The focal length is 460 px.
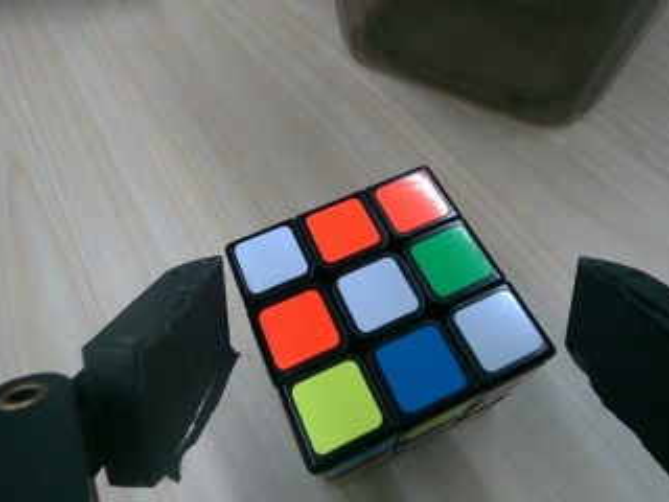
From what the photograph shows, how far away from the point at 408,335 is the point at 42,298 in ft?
0.481

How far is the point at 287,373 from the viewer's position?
0.093 metres

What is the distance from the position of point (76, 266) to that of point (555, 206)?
187 mm

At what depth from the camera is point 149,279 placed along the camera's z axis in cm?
17.3

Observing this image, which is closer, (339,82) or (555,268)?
(555,268)

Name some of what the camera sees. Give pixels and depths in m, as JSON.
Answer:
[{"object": "puzzle cube", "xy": [389, 314], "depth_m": 0.097}]

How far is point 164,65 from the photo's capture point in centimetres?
23.4

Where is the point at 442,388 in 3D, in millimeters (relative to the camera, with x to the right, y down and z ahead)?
(21, 27, 89)

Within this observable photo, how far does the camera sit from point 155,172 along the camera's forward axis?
0.200m

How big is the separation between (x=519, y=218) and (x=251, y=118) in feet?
0.413

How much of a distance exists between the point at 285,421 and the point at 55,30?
0.250 metres

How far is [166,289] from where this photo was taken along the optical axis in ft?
0.261

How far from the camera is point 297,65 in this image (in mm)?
227

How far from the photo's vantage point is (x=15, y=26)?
26.1 cm

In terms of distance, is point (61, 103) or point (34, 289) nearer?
point (34, 289)

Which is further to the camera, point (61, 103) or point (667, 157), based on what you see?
point (61, 103)

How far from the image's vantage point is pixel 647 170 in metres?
0.178

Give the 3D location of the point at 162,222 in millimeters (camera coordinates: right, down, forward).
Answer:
(-69, -11, 186)
